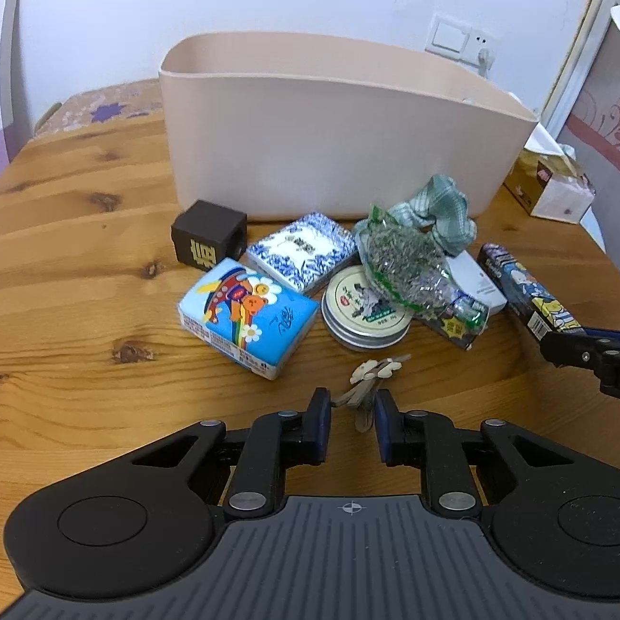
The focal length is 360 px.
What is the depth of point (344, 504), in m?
0.06
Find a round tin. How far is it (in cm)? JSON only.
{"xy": [365, 310], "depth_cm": 20.1}
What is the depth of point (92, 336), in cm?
17.1
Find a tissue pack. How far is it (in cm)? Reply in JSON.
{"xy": [248, 316], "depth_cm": 17.9}
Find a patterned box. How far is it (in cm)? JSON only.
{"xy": [302, 251], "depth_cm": 21.6}
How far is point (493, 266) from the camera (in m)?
0.25
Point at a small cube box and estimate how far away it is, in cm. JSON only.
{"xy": [209, 232], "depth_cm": 19.8}
